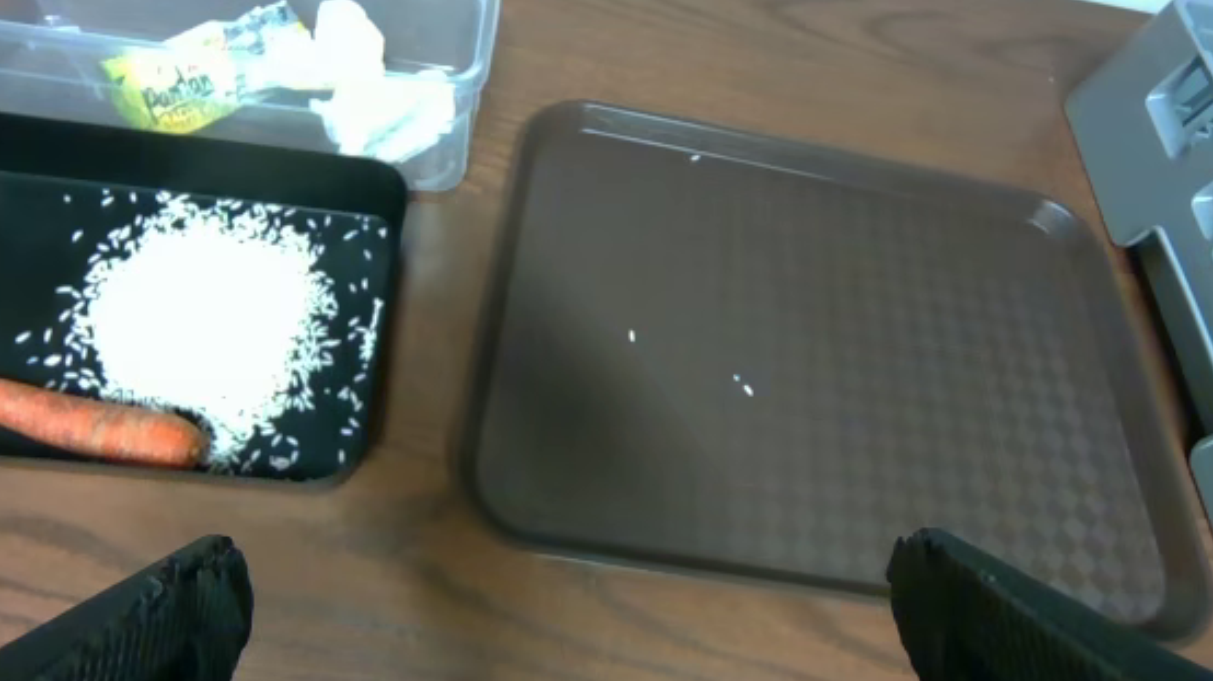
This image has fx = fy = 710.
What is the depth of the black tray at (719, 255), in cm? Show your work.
Actual size ≈ 41.4 cm
Edges: (484, 313), (1158, 425)
Apparent size = √((1158 − 484)² + (425 − 313)²) = 683 px
Depth = focal length × actual size ÷ apparent size = 710 × 41.4 ÷ 683 = 43.0 cm
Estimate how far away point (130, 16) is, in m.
0.472
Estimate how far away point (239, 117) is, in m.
0.398
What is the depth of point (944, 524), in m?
0.380
